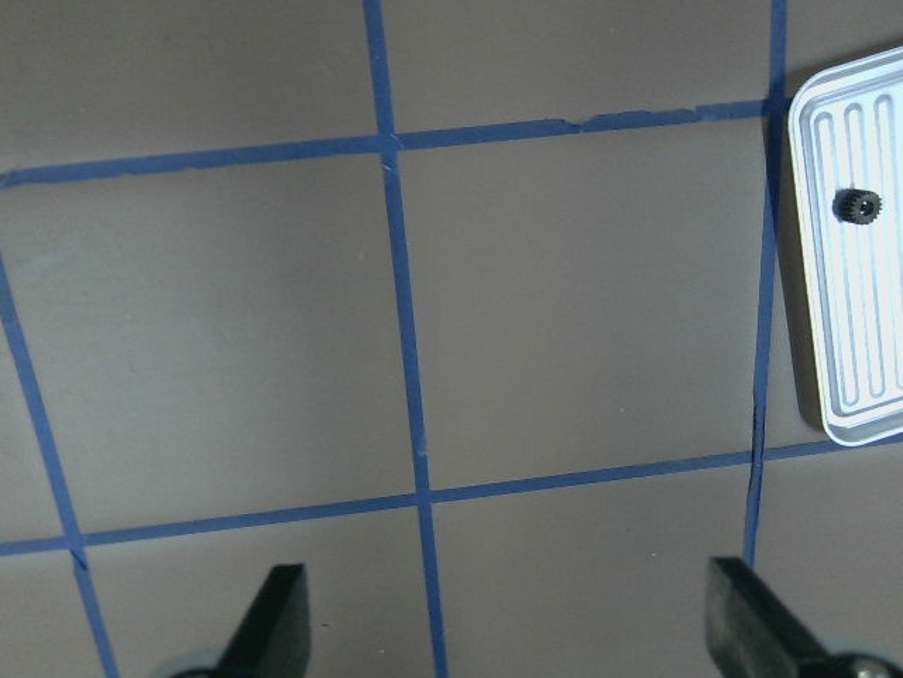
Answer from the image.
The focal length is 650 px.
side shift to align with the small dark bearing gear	Right by 244 millimeters
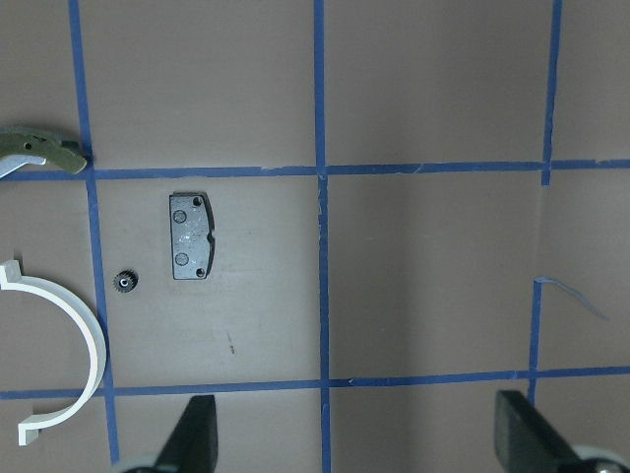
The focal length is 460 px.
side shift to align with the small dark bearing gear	Left by 217 millimeters
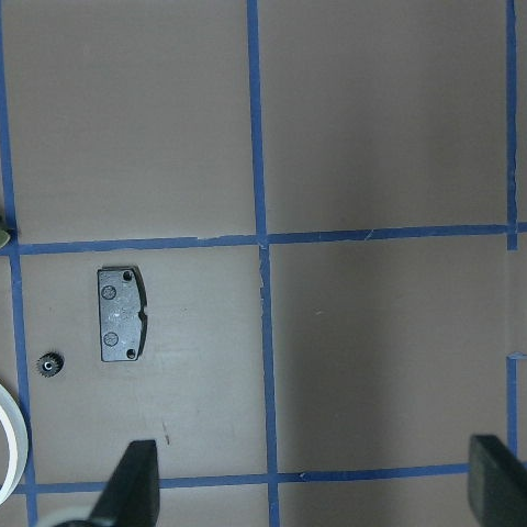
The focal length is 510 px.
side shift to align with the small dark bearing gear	Left by 227 millimeters
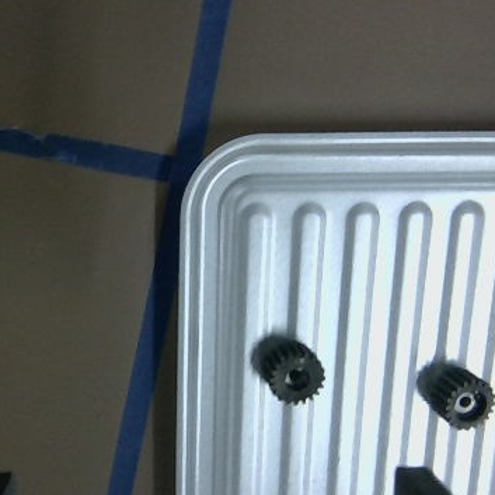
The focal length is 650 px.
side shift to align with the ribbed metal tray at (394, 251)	Right by 79 millimeters
